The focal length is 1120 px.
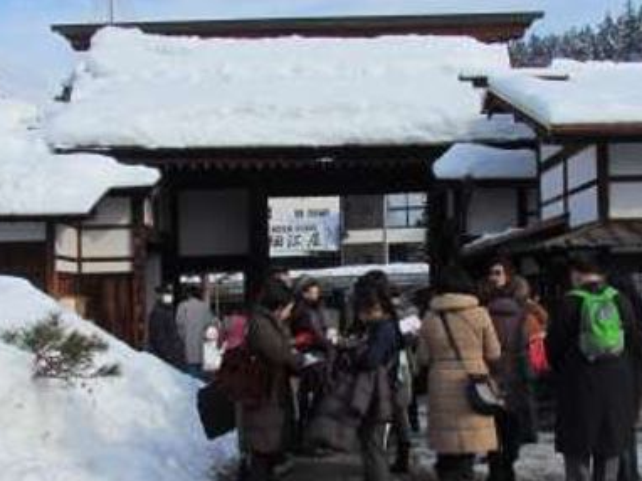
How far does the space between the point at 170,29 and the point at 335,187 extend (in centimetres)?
634

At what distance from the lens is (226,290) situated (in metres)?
41.9

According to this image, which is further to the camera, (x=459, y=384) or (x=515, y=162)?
(x=515, y=162)

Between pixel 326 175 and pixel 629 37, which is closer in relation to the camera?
pixel 326 175

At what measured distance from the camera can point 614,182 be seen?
510 inches

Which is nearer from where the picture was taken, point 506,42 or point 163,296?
point 163,296

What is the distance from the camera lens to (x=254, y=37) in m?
25.7

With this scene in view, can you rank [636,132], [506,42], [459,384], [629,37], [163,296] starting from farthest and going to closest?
[629,37]
[506,42]
[163,296]
[636,132]
[459,384]

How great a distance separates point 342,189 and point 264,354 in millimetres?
14699

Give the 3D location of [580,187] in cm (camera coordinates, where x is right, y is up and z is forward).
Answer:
(316, 64, 1374)

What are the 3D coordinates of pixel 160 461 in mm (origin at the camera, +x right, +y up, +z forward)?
(-1253, -1725, 8721)

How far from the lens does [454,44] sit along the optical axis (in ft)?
80.3

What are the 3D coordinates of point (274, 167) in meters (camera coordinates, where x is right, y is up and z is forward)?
(-0.82, 1.29, 19.94)

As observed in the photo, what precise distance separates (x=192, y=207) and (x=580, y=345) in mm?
14788

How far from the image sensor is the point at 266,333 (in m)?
7.70

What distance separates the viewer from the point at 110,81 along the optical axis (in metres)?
22.7

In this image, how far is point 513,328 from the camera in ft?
27.4

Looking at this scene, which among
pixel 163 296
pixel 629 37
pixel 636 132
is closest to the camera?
pixel 636 132

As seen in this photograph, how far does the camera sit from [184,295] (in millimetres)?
14775

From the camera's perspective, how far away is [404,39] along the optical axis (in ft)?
81.3

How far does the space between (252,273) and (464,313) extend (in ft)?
45.0

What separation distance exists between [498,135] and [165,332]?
8076 millimetres

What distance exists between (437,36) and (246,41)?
4264 mm
